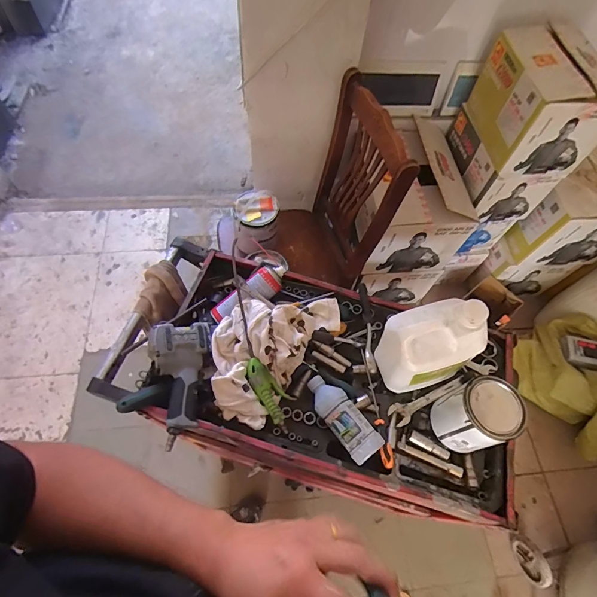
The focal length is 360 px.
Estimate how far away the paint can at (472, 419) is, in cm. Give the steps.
Opposite edges: (433, 431), (522, 399)
Real size across the line of sight ≈ 17.3 cm
Apparent size = √((522 - 433)² + (431 - 399)²) = 95 px
Depth = focal length · real size / apparent size = 360 · 17.3 / 95 = 65.6 cm
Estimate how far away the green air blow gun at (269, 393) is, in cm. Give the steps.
Opposite edges: (246, 366), (287, 431)
Real size across the line of sight ≈ 14.9 cm
Apparent size = √((287 - 246)² + (431 - 366)²) = 77 px
Depth = focal length · real size / apparent size = 360 · 14.9 / 77 = 69.7 cm
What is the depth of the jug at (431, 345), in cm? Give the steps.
Opposite edges: (374, 357), (488, 318)
Real size across the line of sight ≈ 21.7 cm
Apparent size = √((488 - 374)² + (357 - 318)²) = 120 px
Depth = focal length · real size / apparent size = 360 · 21.7 / 120 = 65.1 cm
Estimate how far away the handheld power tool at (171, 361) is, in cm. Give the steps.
Opposite edges: (206, 323), (167, 450)
Real size across the line of sight ≈ 24.7 cm
Apparent size = √((206 - 167)² + (450 - 323)²) = 133 px
Depth = focal length · real size / apparent size = 360 · 24.7 / 133 = 66.9 cm
